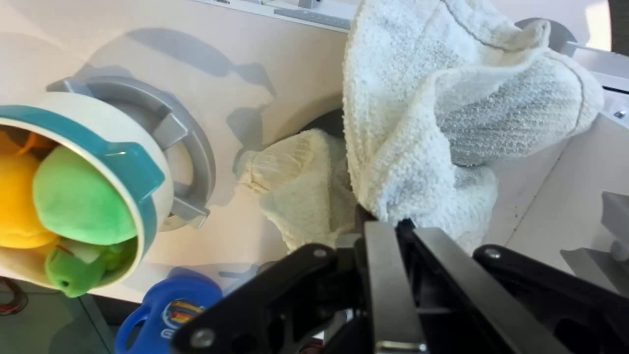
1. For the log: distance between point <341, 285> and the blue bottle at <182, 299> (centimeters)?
24.7
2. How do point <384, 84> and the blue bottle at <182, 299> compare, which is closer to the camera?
point <384, 84>
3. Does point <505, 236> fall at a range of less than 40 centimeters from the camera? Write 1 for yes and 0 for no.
1
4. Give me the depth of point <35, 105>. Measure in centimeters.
20.2
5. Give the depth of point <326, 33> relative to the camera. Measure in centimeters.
22.5
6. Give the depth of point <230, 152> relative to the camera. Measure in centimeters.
27.6
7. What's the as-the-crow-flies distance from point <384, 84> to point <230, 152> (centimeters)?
15.1
